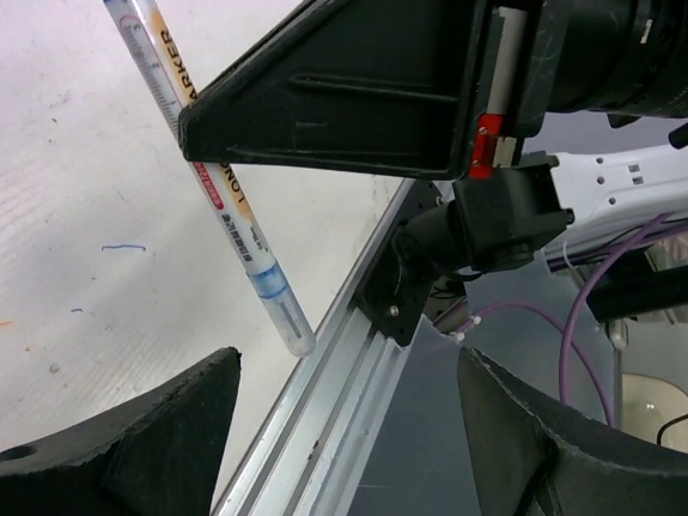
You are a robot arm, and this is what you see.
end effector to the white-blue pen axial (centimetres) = 4.8
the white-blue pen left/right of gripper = left
